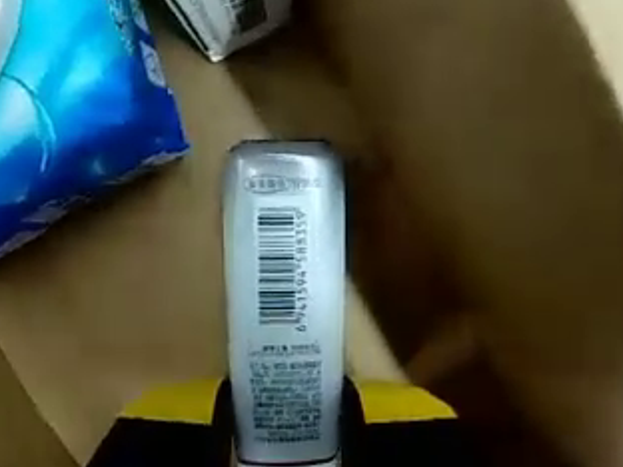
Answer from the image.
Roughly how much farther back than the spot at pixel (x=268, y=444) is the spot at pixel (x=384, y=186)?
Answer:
2.3 centimetres
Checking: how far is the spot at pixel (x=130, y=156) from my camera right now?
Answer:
8.4 centimetres
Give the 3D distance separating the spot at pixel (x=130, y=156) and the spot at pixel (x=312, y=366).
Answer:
6.3 centimetres
